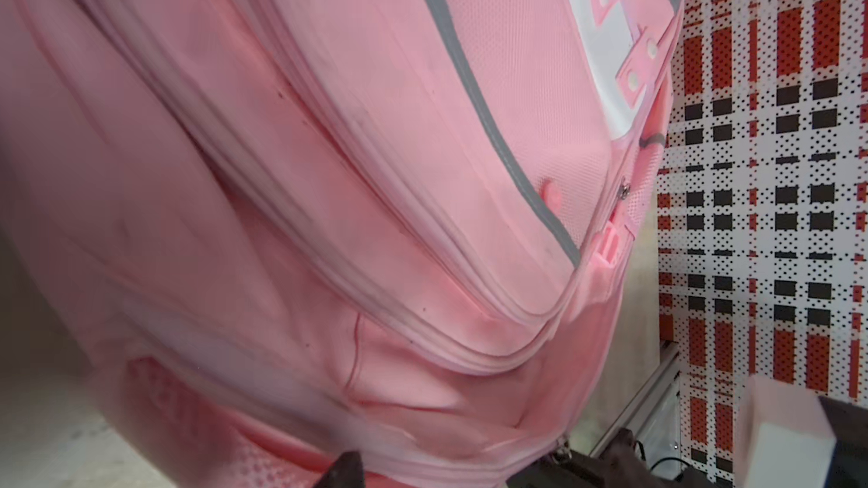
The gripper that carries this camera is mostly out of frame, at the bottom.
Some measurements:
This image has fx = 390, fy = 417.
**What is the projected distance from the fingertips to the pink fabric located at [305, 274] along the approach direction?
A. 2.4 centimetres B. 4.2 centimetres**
B. 4.2 centimetres

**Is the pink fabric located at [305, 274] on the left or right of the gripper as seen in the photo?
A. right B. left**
B. left

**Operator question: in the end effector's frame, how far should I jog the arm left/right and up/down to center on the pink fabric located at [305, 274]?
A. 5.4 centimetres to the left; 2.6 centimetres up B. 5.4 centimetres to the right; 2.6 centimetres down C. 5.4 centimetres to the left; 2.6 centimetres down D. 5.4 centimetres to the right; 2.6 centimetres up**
A. 5.4 centimetres to the left; 2.6 centimetres up

